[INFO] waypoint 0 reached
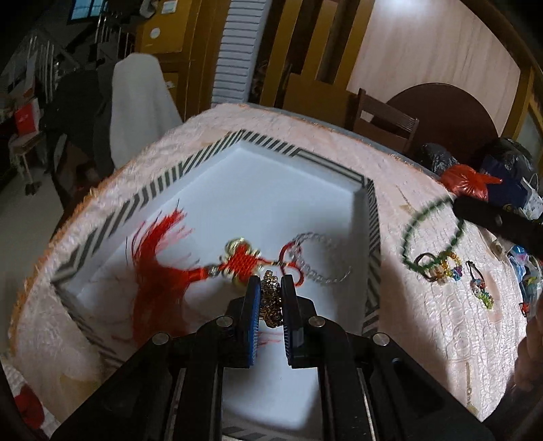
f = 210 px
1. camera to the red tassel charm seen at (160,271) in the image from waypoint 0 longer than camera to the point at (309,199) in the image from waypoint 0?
No
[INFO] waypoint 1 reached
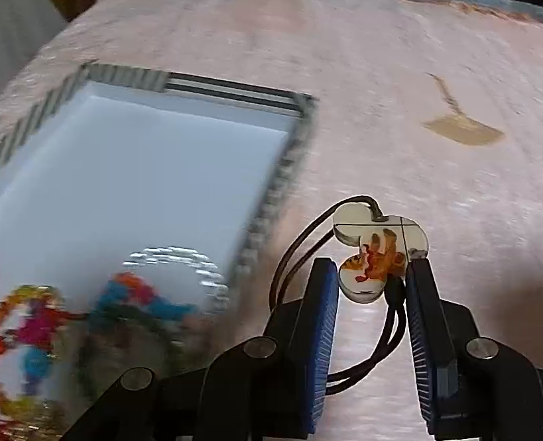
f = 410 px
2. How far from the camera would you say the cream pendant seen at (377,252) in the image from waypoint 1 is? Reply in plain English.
The camera sees the cream pendant seen at (377,252) in the image from waypoint 1 at a depth of 13.0 cm.
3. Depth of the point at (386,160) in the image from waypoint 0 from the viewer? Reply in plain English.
Measured from the camera, the point at (386,160) in the image from waypoint 0 is 51.1 cm away.
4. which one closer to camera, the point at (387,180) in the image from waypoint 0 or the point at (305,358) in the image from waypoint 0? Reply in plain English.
Comparing how far the point at (387,180) in the image from waypoint 0 and the point at (305,358) in the image from waypoint 0 are from the camera, the nearer is the point at (305,358) in the image from waypoint 0.
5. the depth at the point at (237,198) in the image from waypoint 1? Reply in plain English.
By my estimate, the point at (237,198) in the image from waypoint 1 is 26.9 cm from the camera.
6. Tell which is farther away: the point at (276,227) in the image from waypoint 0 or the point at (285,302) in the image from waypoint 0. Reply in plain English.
Measured from the camera, the farther of the point at (276,227) in the image from waypoint 0 and the point at (285,302) in the image from waypoint 0 is the point at (276,227) in the image from waypoint 0.
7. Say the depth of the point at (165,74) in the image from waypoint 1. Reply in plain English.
From where the picture was taken, the point at (165,74) in the image from waypoint 1 is about 31.2 cm away.
